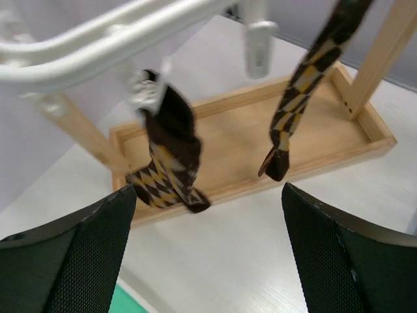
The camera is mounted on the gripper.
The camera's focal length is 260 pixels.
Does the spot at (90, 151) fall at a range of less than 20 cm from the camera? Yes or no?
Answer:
no
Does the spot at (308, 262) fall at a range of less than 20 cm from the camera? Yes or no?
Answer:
yes
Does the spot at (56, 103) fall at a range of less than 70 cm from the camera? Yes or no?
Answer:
yes
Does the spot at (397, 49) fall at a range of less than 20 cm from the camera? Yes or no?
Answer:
no
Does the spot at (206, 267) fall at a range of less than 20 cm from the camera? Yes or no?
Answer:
no
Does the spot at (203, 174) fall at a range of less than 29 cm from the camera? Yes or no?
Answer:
no
